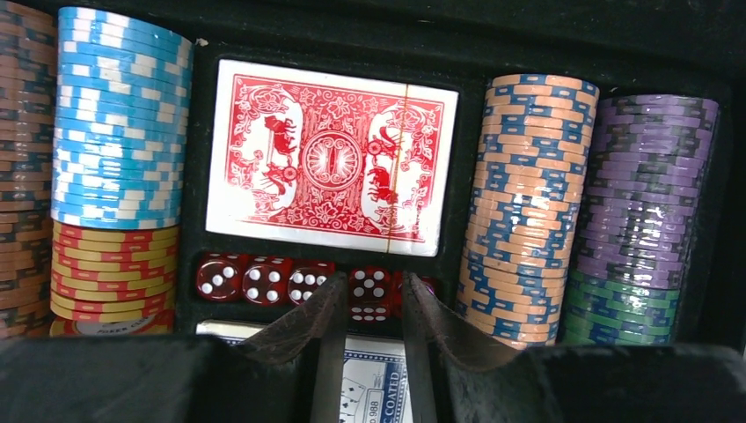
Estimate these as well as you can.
Is the red-backed card deck at 332,159 within a radius of 10 cm around the gripper fingertips? yes
